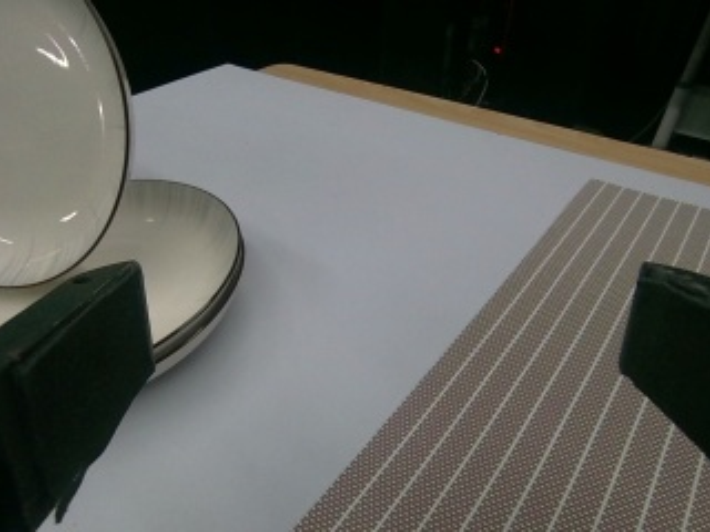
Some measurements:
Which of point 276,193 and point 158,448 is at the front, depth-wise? point 158,448
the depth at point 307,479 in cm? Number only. 19.8
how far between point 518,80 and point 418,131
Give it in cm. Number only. 156.7
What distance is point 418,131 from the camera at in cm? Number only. 46.5
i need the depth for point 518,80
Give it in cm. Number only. 181.7
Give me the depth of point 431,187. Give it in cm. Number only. 38.1
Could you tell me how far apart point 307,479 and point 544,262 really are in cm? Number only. 19.5
